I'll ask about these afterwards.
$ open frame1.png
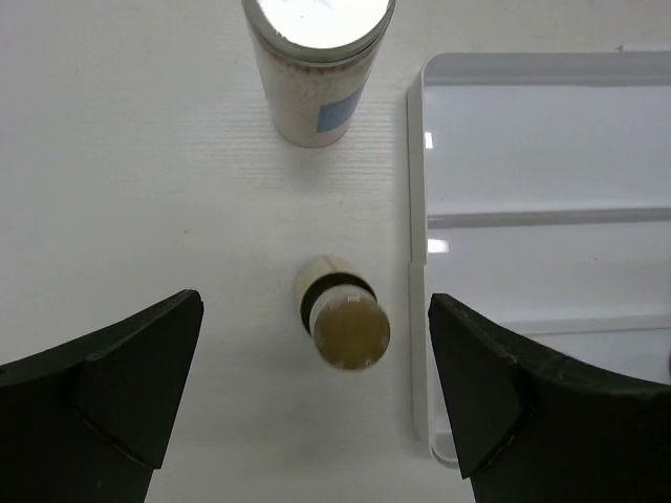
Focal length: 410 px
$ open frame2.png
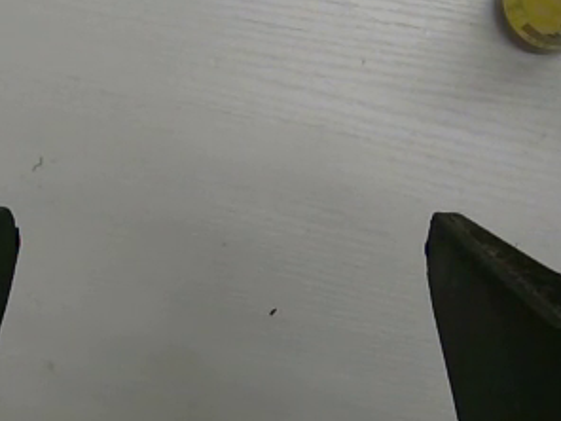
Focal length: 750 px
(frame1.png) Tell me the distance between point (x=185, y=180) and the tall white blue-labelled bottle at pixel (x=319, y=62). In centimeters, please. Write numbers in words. Sixteen centimetres.
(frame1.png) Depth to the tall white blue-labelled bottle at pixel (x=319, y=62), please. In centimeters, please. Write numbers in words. Fifteen centimetres.
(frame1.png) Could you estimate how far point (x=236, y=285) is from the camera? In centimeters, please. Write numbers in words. Twenty-nine centimetres.
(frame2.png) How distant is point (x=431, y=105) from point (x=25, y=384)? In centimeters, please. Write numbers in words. Twenty-three centimetres.
